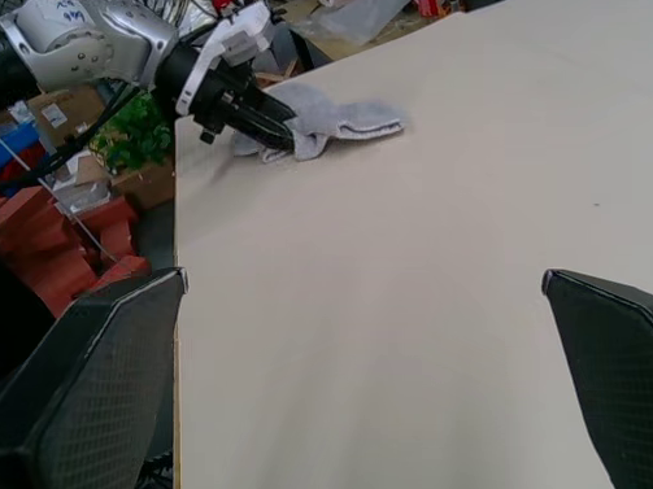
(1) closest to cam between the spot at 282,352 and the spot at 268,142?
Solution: the spot at 282,352
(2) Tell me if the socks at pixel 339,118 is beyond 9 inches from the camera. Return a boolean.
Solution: true
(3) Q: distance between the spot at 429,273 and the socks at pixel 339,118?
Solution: ~8.6 inches
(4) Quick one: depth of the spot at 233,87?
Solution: ~17.3 inches
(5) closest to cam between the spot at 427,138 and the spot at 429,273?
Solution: the spot at 429,273
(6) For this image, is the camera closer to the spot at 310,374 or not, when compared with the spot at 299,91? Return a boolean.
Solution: true
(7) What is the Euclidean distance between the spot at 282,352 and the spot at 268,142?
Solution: ~9.4 inches
